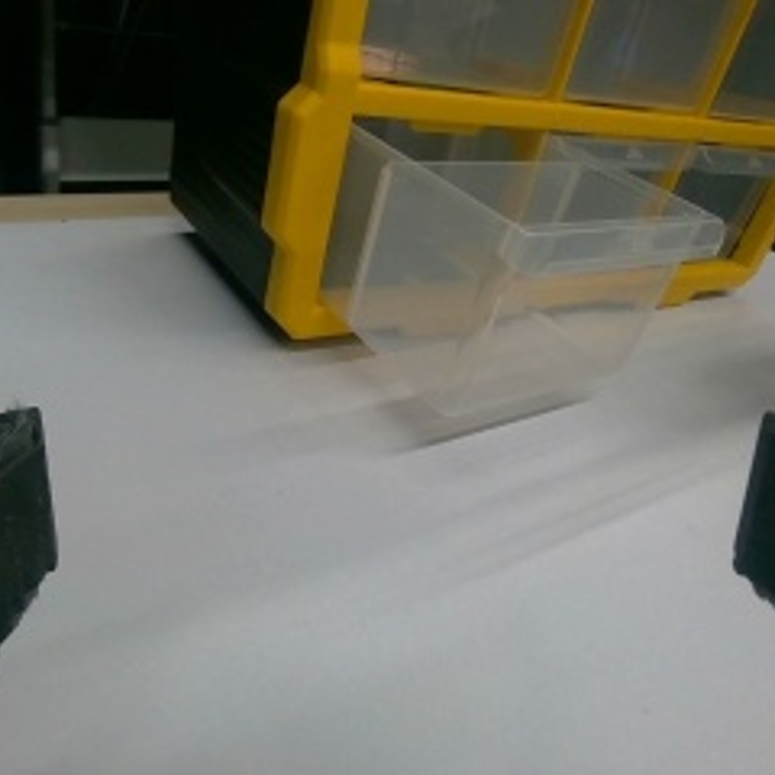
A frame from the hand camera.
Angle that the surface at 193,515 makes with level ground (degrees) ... 0 degrees
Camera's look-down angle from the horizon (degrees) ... 31 degrees
